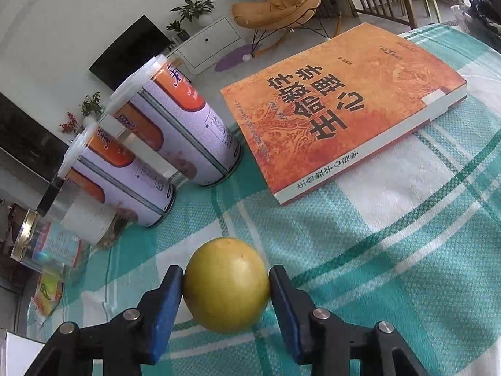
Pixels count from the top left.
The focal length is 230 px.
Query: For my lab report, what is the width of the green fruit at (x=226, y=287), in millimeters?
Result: Maybe 42 mm.
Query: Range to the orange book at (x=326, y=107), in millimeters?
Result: Roughly 141 mm.
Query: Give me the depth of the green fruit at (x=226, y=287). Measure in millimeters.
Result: It's 93 mm away.
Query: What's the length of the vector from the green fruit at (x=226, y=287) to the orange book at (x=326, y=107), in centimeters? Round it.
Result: Estimated: 14 cm.
